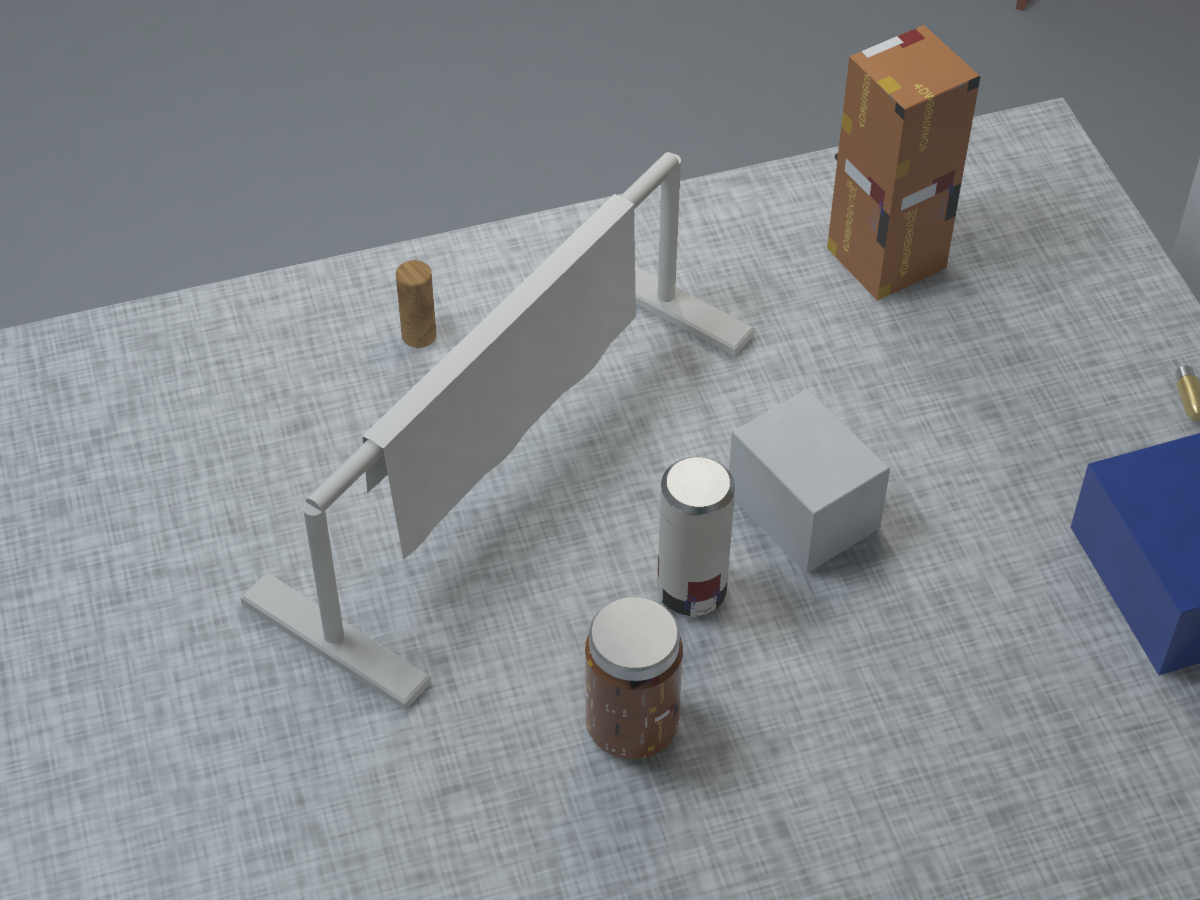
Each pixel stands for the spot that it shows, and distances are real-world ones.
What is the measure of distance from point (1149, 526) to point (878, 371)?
29.3 centimetres

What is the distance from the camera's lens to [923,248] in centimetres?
185.7

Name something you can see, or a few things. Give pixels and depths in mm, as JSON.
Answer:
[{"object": "can", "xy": [695, 535], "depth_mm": 1584}, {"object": "cylinder", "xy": [416, 303], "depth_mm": 1796}]

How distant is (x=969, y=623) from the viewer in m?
1.664

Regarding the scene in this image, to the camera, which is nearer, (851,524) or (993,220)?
(851,524)

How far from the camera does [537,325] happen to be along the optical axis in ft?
5.432

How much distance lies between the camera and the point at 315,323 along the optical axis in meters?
1.856

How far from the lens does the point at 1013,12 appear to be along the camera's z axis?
3.348m

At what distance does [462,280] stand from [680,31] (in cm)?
152.8

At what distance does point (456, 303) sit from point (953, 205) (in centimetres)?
42.4

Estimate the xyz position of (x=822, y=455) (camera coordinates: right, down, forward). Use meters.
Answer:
(0.168, 0.004, 1.669)

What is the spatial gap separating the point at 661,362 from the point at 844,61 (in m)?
1.563

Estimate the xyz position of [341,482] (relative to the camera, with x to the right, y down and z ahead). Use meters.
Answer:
(-0.179, 0.022, 1.528)

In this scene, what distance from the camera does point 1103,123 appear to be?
3192 mm

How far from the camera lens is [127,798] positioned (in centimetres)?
156.7

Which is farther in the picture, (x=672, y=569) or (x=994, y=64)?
(x=994, y=64)

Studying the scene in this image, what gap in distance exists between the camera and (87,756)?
5.212 feet

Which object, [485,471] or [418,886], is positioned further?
[485,471]
